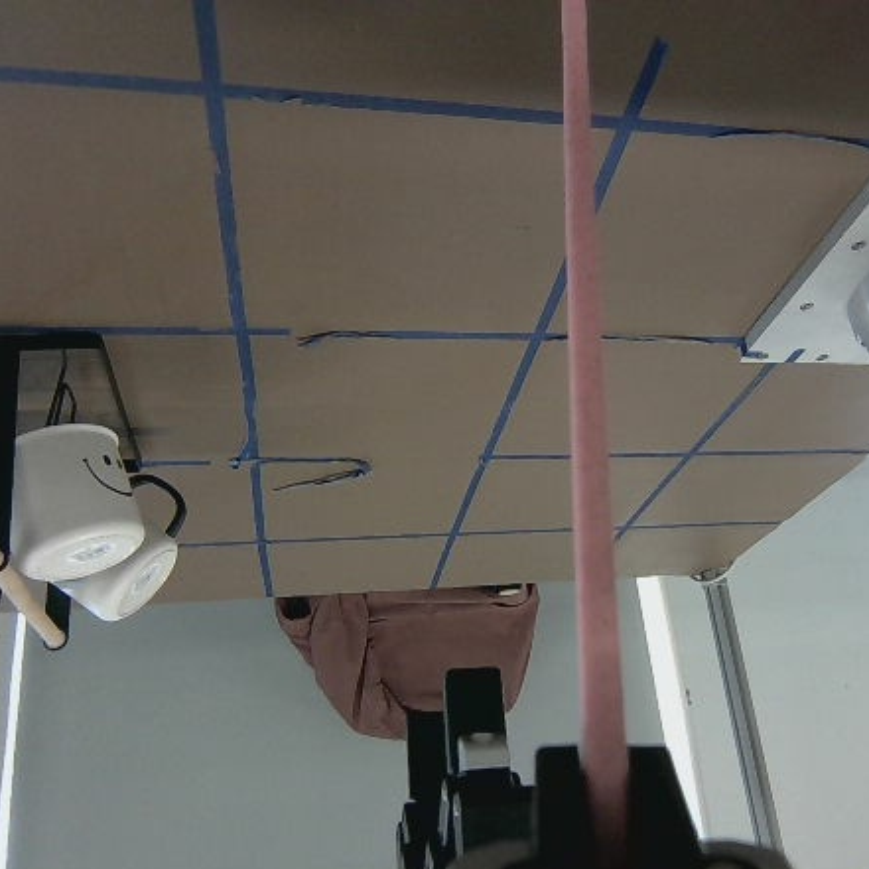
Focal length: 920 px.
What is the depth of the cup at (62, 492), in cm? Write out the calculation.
Actual size ≈ 11.0 cm
Edges: (44, 429), (87, 575)
Size in pixels = √((87 − 44)² + (575 − 429)²) = 152 px
Depth = focal length × actual size / size in pixels = 920 × 11.0 / 152 = 66.6 cm
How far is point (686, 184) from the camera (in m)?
0.610
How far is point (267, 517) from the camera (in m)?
1.050
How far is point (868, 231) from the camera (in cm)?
66.6
